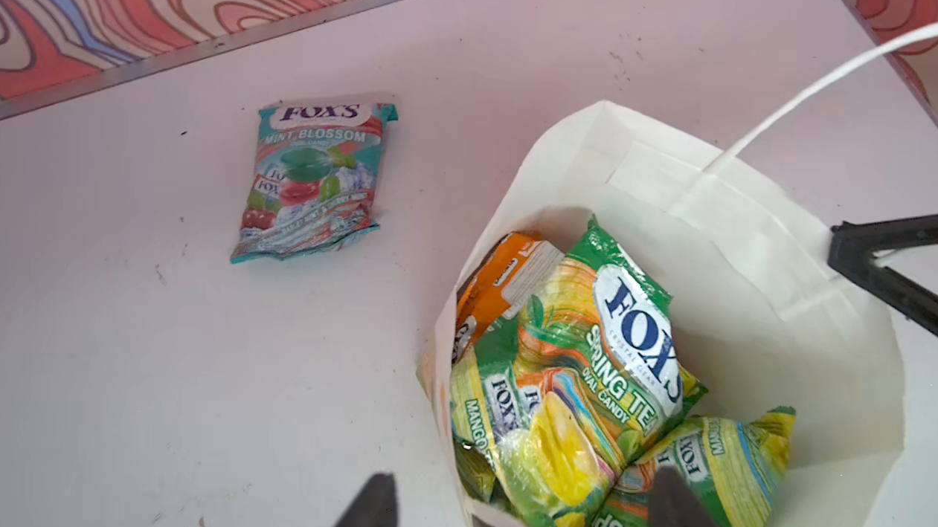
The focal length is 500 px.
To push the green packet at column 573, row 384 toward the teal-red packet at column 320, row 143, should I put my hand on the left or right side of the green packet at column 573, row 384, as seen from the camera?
Right
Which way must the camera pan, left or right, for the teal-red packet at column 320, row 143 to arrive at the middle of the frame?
Left
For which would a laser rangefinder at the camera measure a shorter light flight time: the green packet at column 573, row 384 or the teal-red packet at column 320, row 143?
The green packet
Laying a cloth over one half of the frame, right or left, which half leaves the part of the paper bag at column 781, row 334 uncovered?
Left
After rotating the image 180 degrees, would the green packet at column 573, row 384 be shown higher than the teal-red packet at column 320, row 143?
Yes
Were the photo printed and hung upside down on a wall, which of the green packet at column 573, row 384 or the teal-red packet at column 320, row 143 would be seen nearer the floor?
The teal-red packet
